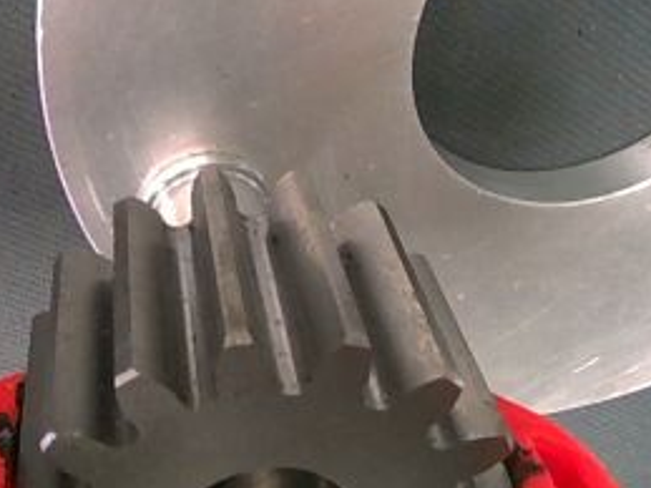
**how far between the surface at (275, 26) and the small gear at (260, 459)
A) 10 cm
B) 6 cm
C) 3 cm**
B) 6 cm

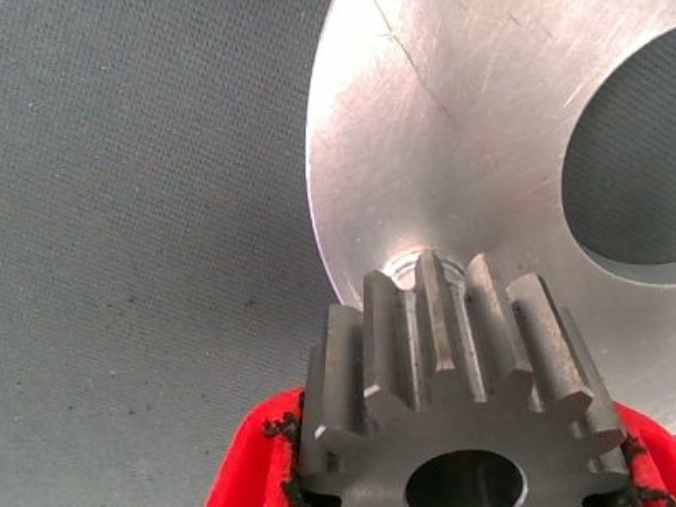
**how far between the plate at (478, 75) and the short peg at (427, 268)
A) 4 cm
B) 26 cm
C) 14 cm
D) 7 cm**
A) 4 cm

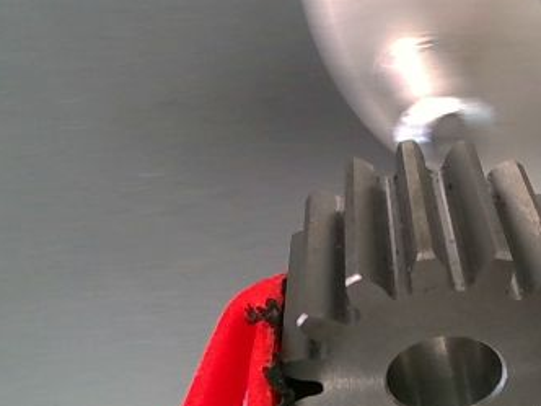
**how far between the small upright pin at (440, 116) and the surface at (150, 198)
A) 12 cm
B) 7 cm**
B) 7 cm

